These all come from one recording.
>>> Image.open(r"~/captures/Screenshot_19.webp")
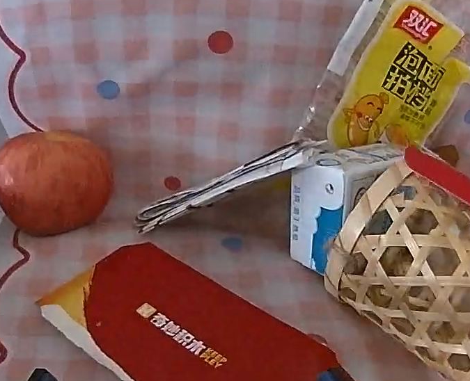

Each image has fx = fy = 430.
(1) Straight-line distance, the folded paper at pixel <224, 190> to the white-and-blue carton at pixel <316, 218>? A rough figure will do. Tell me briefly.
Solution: That's roughly 53 mm.
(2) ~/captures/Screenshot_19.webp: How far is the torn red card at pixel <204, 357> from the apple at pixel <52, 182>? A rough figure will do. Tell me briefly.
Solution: About 142 mm, straight-line.
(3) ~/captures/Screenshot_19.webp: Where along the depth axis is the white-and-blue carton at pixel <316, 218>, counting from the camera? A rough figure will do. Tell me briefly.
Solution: Close to 241 mm.
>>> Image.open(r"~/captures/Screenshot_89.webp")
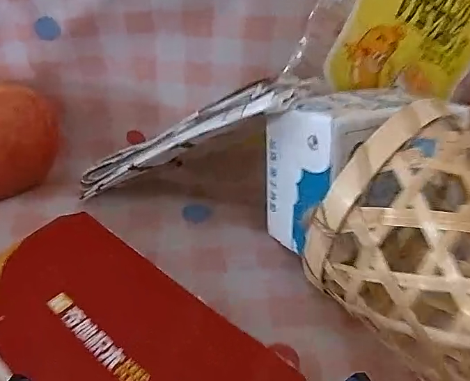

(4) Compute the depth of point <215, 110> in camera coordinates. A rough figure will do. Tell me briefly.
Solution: Estimated at 174 mm.
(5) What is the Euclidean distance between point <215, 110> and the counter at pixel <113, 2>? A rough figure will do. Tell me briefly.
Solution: ~86 mm
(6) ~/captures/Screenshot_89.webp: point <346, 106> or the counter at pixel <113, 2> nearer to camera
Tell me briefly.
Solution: Point <346, 106> is closer to the camera.
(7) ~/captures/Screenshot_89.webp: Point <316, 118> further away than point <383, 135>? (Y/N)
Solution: Y
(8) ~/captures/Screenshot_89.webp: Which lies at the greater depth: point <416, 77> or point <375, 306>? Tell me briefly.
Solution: Point <416, 77> lies farther out.
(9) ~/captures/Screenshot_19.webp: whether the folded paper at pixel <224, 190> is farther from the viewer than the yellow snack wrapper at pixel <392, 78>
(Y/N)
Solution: N
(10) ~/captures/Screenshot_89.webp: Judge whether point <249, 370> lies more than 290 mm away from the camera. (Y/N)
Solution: N
